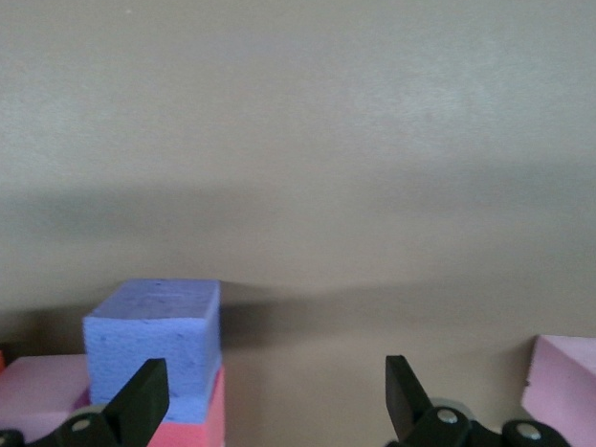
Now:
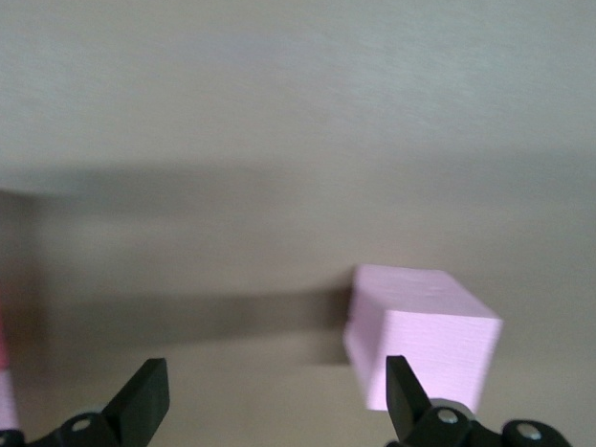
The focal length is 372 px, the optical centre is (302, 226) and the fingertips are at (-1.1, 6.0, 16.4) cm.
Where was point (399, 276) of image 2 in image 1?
[585, 346]
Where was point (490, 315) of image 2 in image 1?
out of view
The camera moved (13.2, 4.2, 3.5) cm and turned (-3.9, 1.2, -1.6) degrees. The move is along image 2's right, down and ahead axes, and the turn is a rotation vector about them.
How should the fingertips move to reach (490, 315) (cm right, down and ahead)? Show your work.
Match in image 1: out of view, so can't triangulate
Depth ≈ 18.8 cm
Right of the camera = (x − centre x) × depth ÷ focal length = (490 − 302) × 18.8 ÷ 372 = 9.5 cm
Down from the camera = (y − centre y) × depth ÷ focal length = (315 − 226) × 18.8 ÷ 372 = 4.5 cm
From the fingertips = (right, down, depth) − fingertips = (9.5, 4.5, 18.8) − (-1.1, 6.0, 16.4) = (10.6, -1.5, 2.4) cm
Between the fingers? no
